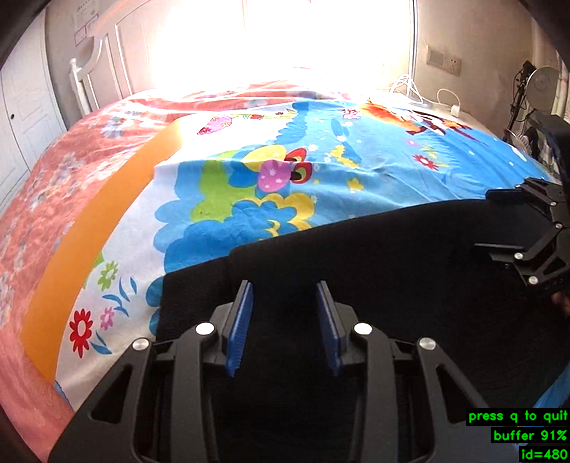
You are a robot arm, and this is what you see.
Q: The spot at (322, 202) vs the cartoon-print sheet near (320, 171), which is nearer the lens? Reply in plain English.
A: The spot at (322, 202) is nearer the lens.
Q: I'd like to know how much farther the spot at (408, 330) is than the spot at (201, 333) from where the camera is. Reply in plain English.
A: Around 3.8 cm deeper.
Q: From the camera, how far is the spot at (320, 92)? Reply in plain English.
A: 43.6 cm from the camera.
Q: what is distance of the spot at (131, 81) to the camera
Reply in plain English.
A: Approximately 67.2 cm.
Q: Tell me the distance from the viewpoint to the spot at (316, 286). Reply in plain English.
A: 12.0 cm.
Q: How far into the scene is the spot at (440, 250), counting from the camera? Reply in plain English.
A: About 13.0 cm.
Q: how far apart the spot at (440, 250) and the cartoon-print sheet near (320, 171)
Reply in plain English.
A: Roughly 15.6 cm.
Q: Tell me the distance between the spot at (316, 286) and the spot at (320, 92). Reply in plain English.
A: Best guess: 48.8 cm.
